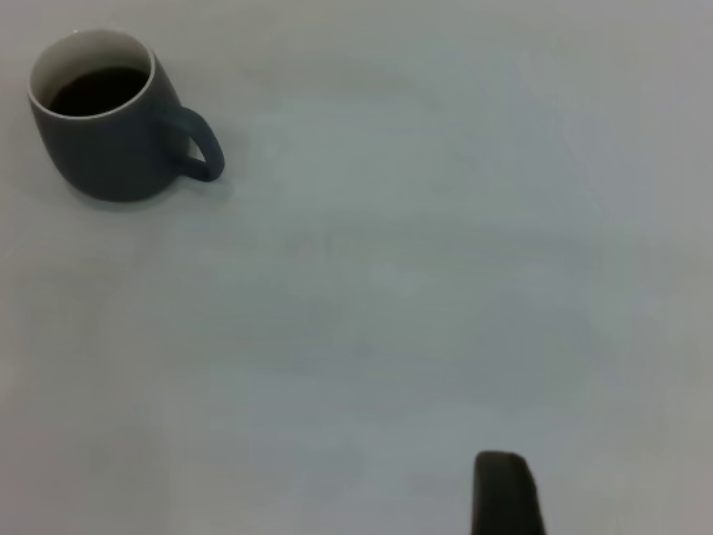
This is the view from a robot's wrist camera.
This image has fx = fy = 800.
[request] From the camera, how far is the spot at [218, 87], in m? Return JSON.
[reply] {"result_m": 0.626}
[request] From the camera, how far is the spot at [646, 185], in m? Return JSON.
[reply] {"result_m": 0.574}
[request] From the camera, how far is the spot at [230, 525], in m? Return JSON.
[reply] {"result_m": 0.451}
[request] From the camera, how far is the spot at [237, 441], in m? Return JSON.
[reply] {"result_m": 0.477}
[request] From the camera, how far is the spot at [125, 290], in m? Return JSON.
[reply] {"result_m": 0.533}
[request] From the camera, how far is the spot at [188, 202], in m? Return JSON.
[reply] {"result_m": 0.571}
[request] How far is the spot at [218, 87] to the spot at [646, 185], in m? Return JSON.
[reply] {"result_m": 0.330}
